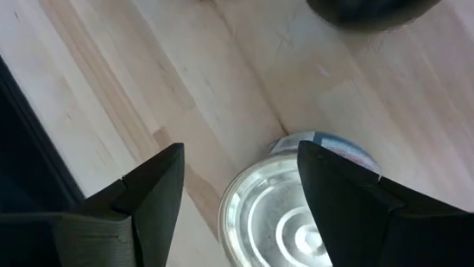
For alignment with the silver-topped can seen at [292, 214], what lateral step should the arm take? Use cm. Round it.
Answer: Just about 2 cm right.
